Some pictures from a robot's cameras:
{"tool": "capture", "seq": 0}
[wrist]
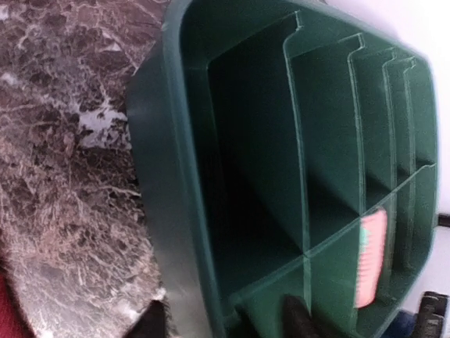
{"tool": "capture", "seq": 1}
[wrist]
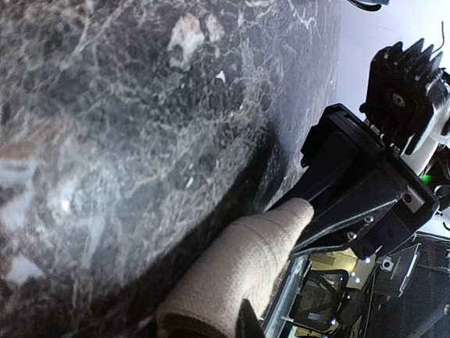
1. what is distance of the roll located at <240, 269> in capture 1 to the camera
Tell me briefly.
0.085 metres from the camera.
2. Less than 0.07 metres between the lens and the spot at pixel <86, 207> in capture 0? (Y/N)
N
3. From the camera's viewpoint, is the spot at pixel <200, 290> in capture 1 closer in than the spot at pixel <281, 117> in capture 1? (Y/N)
Y
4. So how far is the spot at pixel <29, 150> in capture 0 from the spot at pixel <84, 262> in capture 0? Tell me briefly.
About 0.066 metres, straight-line.
